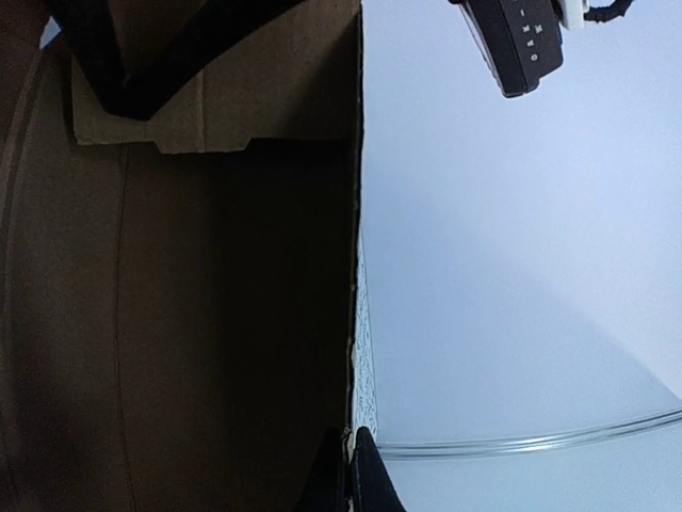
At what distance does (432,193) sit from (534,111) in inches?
10.44

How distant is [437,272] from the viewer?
0.703 meters

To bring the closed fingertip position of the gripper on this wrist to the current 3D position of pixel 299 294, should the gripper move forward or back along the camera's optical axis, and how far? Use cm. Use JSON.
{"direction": "forward", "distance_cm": 6.5}

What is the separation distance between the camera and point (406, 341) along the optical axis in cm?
74.8

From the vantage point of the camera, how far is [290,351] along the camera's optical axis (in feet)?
0.511

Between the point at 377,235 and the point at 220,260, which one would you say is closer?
the point at 220,260

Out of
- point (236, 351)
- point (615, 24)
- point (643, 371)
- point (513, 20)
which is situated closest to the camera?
point (513, 20)

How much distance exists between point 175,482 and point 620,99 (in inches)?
34.70

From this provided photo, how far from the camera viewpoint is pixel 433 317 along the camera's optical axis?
725mm

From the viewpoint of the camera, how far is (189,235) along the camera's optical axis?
0.157 m

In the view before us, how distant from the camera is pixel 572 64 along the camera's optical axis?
1.823 ft

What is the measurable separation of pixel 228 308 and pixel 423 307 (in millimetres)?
615

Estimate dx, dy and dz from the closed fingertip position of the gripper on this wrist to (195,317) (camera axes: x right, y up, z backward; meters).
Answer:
(-0.068, 0.024, -0.062)

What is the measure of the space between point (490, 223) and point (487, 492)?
1.897 ft

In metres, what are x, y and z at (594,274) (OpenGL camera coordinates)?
(0.528, -0.044, -0.638)

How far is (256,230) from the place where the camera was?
15.7 cm

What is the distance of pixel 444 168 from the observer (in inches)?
25.81

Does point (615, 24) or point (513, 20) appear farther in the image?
point (615, 24)

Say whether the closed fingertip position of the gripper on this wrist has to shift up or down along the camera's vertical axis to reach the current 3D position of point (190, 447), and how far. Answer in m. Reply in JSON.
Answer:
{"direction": "down", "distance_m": 0.043}

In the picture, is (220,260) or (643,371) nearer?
(220,260)

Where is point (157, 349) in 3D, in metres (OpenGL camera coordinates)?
(-0.088, -0.045, -0.153)

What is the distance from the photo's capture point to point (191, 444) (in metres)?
0.151

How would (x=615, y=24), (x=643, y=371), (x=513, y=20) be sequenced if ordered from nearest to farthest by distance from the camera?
(x=513, y=20) → (x=615, y=24) → (x=643, y=371)

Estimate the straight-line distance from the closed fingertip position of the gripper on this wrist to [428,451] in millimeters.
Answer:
836

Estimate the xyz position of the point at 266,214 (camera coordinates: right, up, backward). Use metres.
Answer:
(-0.034, 0.017, -0.158)

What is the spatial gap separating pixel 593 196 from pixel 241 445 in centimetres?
74.4

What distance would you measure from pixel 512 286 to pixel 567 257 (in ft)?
0.439
